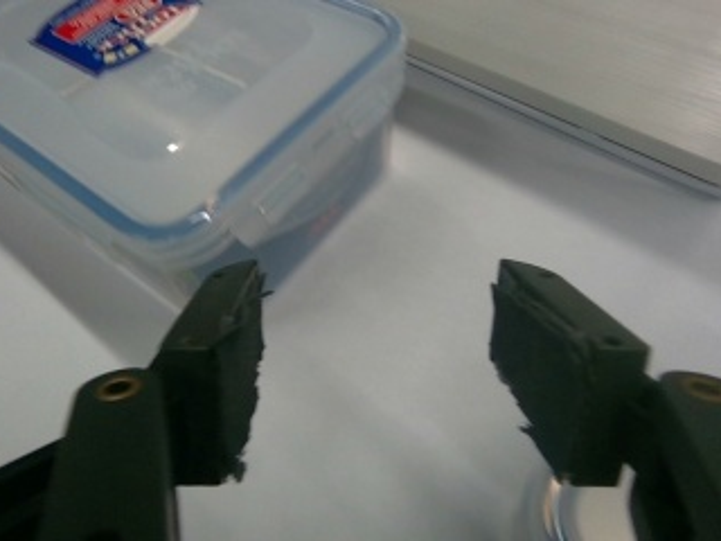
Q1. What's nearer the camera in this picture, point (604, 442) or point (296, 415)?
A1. point (604, 442)

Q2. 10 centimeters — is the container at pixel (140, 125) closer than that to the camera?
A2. no

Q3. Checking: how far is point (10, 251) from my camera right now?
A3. 20.8 centimeters

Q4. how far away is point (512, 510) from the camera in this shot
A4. 14.9 centimeters

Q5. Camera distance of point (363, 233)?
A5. 20.6 centimeters

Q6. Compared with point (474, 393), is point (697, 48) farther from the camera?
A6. yes

